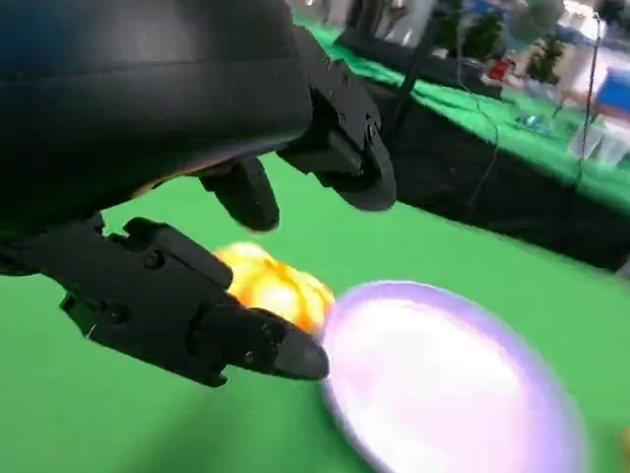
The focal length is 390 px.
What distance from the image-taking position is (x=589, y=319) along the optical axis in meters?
0.443

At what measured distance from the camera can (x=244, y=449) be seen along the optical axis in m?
0.226

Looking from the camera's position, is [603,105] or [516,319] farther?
[603,105]

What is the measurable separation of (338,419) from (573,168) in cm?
74.6

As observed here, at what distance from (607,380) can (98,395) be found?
0.428m

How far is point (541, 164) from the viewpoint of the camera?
0.760 meters

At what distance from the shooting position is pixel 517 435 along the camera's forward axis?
0.908 ft

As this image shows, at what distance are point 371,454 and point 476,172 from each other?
0.695 metres

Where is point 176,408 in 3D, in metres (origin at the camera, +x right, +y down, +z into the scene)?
(-0.088, 0.105, 0.235)

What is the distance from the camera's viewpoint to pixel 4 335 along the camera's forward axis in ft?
0.806

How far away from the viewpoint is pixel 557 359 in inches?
14.53

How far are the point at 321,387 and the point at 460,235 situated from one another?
341 mm

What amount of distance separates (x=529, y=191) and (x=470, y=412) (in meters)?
0.634

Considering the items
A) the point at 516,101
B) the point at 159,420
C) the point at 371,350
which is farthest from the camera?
the point at 516,101

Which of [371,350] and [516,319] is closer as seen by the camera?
[371,350]

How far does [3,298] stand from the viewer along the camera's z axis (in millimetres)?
268

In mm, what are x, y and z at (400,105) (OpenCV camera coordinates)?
(161, -268, 782)

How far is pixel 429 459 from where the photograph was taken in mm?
244

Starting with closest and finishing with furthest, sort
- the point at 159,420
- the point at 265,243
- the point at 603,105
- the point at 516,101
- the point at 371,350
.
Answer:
the point at 159,420, the point at 371,350, the point at 265,243, the point at 603,105, the point at 516,101

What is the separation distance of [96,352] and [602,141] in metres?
0.926

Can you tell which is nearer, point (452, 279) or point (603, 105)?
point (452, 279)

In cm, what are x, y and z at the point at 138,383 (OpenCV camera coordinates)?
(-11.5, 9.2, 24.2)

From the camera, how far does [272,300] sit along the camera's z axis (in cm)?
26.2
